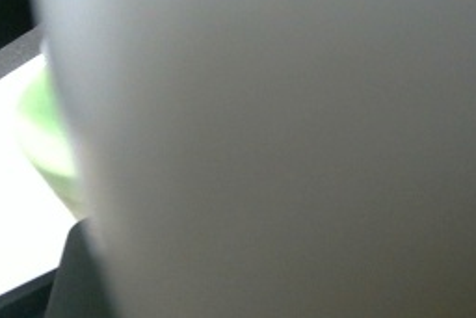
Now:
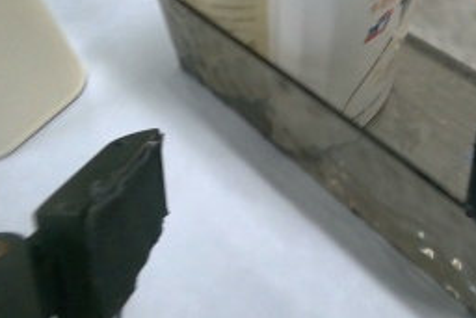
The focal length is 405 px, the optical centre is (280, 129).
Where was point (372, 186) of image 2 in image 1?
out of view
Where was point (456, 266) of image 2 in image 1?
out of view
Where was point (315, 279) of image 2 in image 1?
out of view
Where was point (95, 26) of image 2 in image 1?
[10, 253]
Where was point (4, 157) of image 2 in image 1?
out of view
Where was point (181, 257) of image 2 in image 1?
out of view
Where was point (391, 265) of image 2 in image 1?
out of view
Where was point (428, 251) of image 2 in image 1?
out of view
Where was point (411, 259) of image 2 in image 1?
out of view
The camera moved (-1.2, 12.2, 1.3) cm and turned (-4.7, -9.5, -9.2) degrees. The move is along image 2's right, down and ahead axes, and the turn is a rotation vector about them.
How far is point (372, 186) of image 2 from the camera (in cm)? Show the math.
Same point in image 1: out of view, so can't triangulate
Estimated depth ~ 19.2 cm
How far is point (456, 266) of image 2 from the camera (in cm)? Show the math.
Same point in image 1: out of view, so can't triangulate
Estimated depth ~ 18.0 cm
